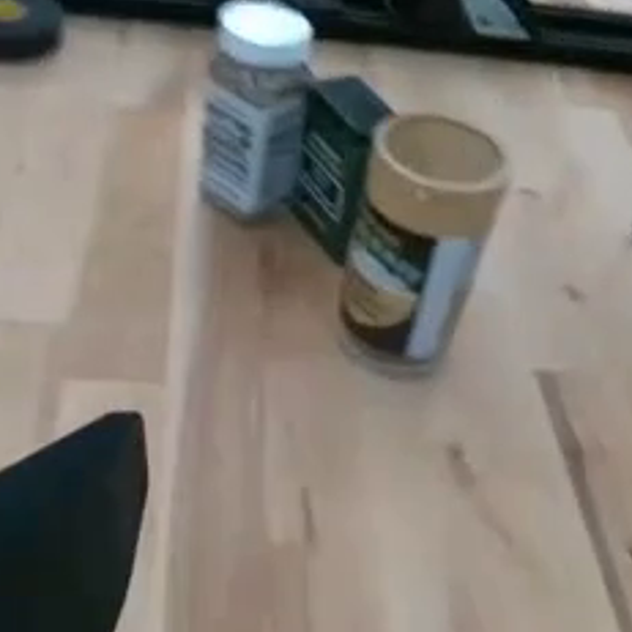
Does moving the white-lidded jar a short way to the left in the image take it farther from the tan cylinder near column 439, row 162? yes
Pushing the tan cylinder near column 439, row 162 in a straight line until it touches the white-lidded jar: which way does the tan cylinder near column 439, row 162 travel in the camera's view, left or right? left
